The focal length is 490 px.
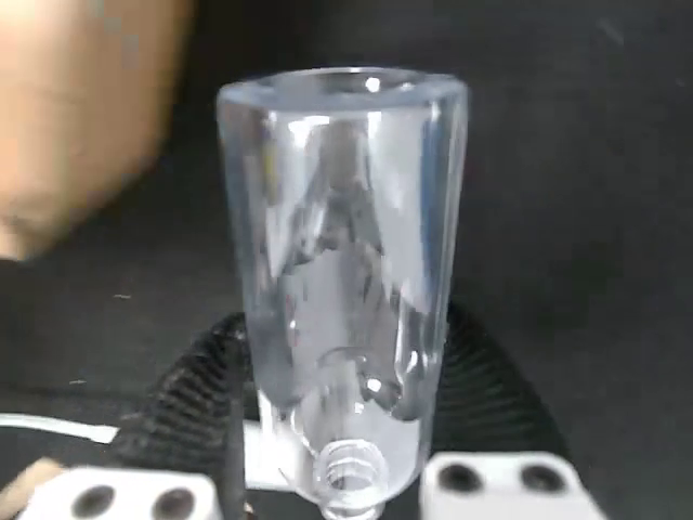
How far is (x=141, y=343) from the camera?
134mm

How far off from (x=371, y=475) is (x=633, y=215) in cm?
8.5

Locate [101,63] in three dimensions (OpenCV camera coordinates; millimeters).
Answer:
(-35, -28, 72)

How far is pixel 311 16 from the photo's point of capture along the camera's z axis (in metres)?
0.10

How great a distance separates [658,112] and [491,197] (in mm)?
38

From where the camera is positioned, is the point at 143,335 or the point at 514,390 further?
the point at 143,335

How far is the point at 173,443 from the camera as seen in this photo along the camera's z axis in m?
0.09

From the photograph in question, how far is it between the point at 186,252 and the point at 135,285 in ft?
0.06

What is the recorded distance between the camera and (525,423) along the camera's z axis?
89mm

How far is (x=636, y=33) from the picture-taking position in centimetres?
9.9

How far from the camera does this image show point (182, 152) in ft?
0.36

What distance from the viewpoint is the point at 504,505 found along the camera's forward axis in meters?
0.08

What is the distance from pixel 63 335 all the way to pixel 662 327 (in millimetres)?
159

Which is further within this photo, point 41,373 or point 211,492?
point 41,373

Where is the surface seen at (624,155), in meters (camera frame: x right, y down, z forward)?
(0.063, -0.022, 0.109)

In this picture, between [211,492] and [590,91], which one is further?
[590,91]

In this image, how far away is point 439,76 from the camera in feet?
0.33

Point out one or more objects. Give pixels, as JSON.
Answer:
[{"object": "clear plastic bottle", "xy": [347, 272]}]
